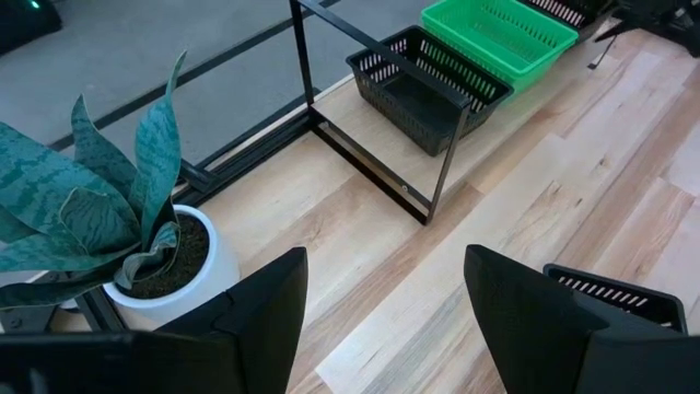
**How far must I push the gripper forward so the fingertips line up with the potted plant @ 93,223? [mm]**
around 102 mm

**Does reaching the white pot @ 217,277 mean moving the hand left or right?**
left

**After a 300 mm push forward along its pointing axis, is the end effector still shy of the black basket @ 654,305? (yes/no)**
no

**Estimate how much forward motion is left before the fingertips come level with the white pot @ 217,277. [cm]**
around 17.7 cm

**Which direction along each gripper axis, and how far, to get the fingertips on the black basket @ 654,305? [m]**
0.255 m to the right, 0.137 m down, 0.164 m forward

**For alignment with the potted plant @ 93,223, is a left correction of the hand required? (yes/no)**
yes

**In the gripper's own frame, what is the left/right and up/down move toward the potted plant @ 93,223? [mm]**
171 mm to the left, 32 mm down

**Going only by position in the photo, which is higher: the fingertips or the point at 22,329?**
the fingertips

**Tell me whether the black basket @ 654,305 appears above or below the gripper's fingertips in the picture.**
below

